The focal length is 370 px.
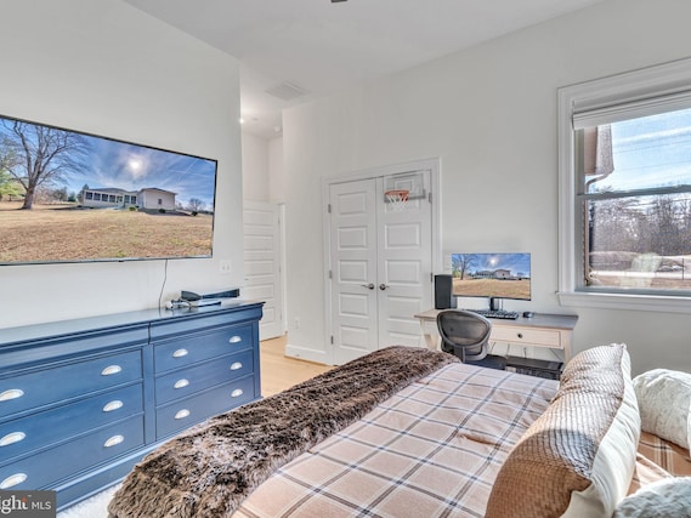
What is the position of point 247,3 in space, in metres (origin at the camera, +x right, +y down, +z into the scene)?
(-0.74, -1.93, 2.83)

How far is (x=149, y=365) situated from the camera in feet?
7.96

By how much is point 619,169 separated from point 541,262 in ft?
3.02

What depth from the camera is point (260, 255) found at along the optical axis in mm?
5763

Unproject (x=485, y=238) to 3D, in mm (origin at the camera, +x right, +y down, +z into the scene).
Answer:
(1290, -190, 3368)

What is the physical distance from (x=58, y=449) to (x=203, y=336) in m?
0.98

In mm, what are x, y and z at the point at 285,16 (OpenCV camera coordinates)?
(-471, -1942, 2991)

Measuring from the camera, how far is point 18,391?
1900mm

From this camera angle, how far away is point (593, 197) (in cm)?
290

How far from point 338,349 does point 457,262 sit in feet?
6.20

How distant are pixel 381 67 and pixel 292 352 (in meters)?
3.53

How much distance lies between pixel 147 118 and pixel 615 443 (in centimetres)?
337

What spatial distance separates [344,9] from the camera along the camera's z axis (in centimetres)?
288

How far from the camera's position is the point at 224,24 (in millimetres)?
3076

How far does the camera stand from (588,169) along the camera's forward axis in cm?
294

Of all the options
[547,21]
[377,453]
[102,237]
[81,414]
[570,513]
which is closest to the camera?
[570,513]

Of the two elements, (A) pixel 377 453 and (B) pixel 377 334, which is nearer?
(A) pixel 377 453

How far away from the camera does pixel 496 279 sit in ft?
10.2

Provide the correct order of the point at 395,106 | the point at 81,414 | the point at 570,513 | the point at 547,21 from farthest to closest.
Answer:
the point at 395,106
the point at 547,21
the point at 81,414
the point at 570,513

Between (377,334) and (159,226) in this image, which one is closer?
(159,226)

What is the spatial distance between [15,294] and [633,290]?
164 inches

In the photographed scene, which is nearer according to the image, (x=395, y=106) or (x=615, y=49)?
(x=615, y=49)

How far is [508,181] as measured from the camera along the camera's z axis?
10.6 ft
